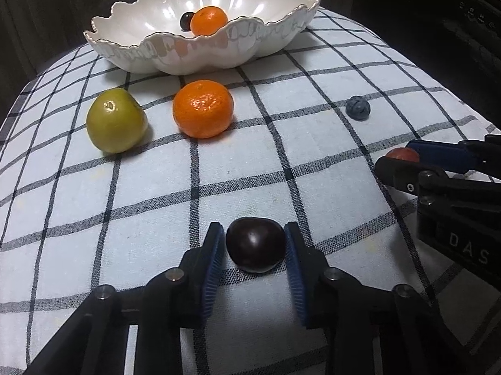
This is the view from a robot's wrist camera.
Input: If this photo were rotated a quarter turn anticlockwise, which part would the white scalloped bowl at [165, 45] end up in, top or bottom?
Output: Bottom
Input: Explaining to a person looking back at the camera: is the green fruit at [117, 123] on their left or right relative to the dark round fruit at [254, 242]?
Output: Right
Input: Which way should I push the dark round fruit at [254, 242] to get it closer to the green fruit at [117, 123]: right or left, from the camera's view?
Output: Left
